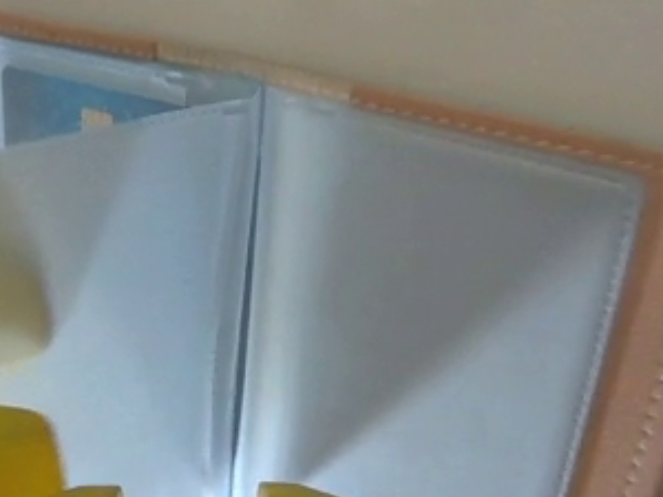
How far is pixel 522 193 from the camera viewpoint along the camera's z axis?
0.134 m

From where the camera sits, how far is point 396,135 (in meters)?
0.141

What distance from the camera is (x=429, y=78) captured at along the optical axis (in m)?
0.143

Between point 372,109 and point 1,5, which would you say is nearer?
point 372,109

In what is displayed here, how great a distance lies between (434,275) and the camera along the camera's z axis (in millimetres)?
144

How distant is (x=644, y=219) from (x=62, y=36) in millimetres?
118

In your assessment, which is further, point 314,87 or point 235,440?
point 235,440

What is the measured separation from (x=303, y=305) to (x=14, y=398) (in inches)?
2.13

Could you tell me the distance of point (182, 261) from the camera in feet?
0.488

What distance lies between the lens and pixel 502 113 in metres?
0.139

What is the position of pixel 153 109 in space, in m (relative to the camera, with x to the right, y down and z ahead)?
(-0.034, -0.026, 0.161)

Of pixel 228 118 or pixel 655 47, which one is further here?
pixel 228 118

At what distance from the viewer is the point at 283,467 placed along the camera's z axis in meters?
0.172

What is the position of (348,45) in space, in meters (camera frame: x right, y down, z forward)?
(0.003, -0.034, 0.148)

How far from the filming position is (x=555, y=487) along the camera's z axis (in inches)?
5.75

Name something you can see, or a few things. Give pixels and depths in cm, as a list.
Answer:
- pocket leaf (140, 330): 14.6 cm

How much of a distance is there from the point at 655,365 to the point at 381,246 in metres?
0.043

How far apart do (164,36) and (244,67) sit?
0.066ft
